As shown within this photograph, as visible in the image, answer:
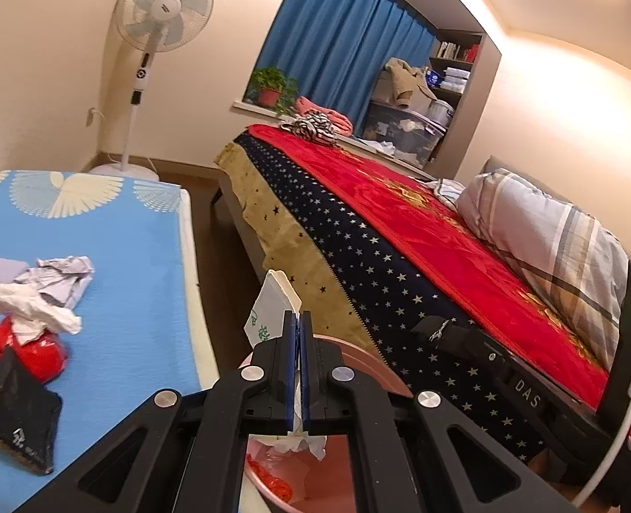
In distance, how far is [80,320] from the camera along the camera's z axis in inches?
8.00

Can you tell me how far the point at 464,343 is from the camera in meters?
0.187

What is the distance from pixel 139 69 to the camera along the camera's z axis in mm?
846

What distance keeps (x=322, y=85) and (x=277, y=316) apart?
2421 millimetres

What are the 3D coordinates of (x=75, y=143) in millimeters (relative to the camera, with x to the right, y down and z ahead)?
(-977, -463, 750)

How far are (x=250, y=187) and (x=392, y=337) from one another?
2.151 feet

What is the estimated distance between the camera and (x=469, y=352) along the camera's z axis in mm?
175

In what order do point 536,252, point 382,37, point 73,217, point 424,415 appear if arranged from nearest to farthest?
1. point 424,415
2. point 73,217
3. point 536,252
4. point 382,37

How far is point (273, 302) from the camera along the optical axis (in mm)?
139

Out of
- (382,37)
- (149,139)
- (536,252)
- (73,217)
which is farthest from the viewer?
(382,37)

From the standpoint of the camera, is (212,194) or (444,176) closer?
(212,194)

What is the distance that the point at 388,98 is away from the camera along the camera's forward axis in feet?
6.887

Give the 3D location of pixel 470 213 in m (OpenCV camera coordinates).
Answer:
(0.500, -0.133, 0.789)

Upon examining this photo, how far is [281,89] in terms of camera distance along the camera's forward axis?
5.232 feet

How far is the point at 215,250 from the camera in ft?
3.408

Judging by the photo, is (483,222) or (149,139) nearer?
(483,222)

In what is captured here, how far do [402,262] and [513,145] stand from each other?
2.619 meters

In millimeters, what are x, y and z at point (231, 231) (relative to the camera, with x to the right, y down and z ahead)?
(-371, -111, 1195)

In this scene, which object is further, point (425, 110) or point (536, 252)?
point (425, 110)

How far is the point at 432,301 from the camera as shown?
0.327m

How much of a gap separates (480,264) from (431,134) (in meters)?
2.136

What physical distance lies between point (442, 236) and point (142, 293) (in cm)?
50.0

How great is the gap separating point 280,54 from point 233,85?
809 millimetres
